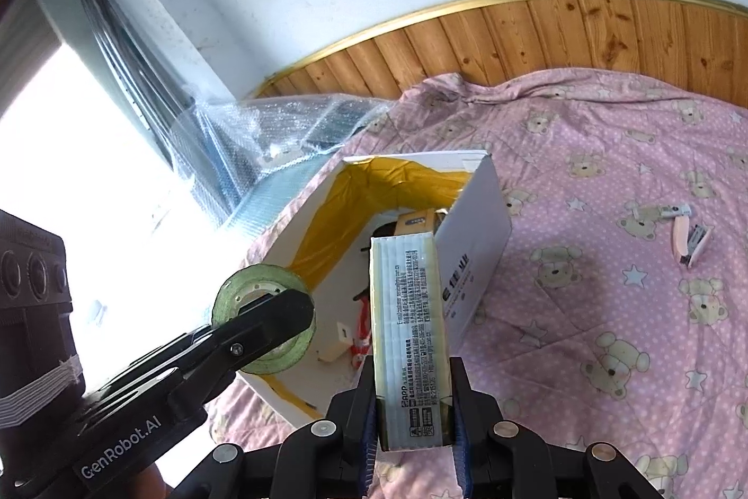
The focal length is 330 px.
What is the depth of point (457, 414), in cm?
9.2
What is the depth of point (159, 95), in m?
0.75
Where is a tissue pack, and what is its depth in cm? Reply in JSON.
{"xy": [410, 333], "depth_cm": 10.3}
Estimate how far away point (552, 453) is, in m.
0.07
